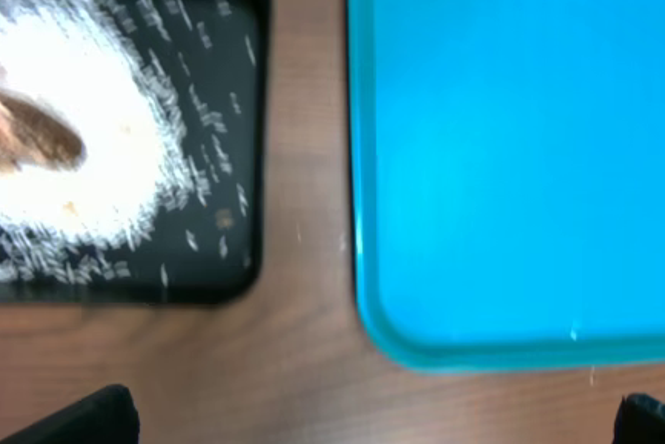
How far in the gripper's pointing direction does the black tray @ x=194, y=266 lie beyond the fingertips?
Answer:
Approximately 178 mm
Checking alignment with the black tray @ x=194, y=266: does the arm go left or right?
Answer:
Left
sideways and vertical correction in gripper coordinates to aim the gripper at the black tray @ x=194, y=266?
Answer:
105 mm to the left, 69 mm down
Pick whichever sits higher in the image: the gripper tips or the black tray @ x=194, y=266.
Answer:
The black tray @ x=194, y=266
